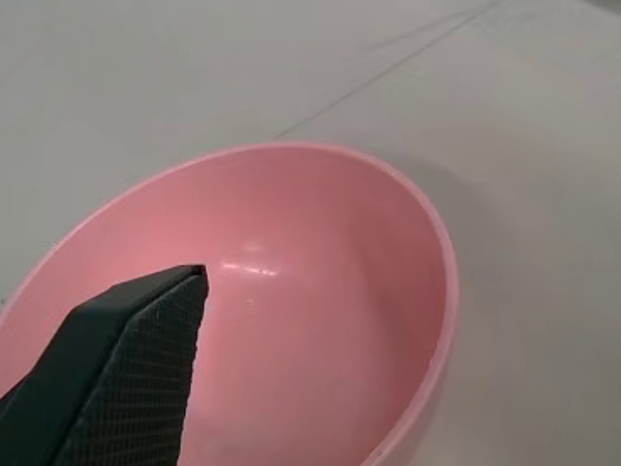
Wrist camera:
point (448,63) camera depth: 31.7 centimeters
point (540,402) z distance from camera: 18.5 centimeters
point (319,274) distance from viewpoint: 23.4 centimeters
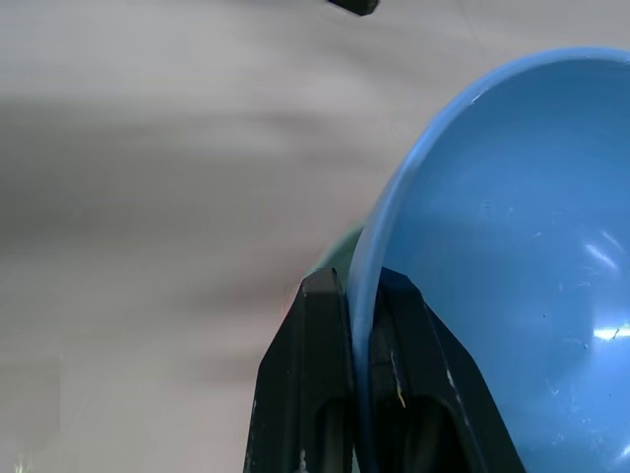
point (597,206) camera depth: 12.6 centimeters
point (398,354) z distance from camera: 6.2 centimeters
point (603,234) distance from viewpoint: 12.8 centimeters
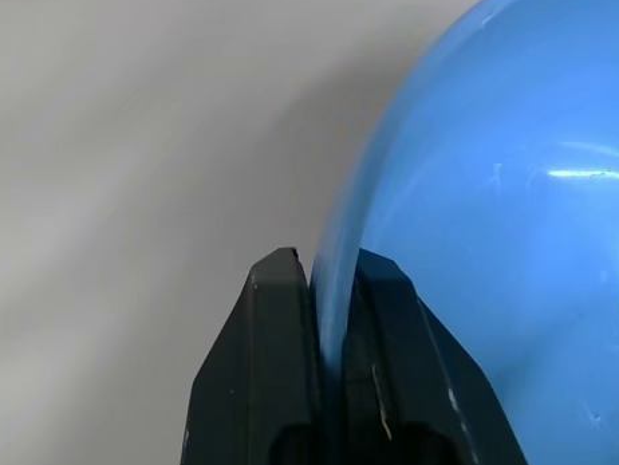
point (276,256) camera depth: 8.0 centimeters
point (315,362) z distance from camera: 6.6 centimeters
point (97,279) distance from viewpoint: 14.9 centimeters
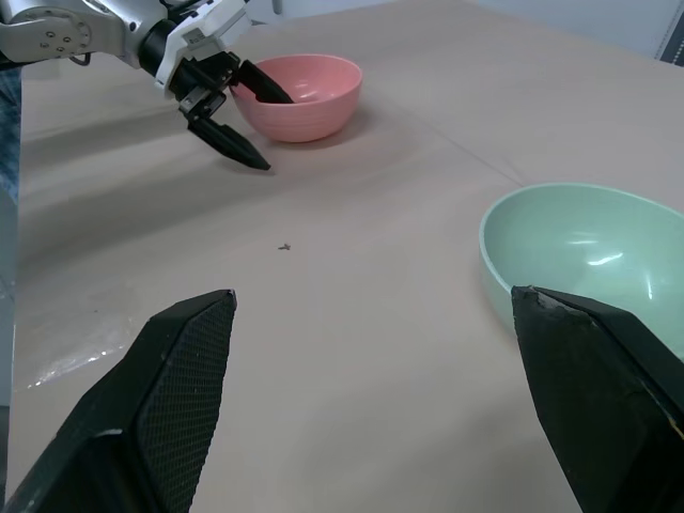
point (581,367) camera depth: 7.3 centimeters
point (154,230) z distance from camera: 33.0 centimeters
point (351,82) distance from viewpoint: 43.8 centimeters
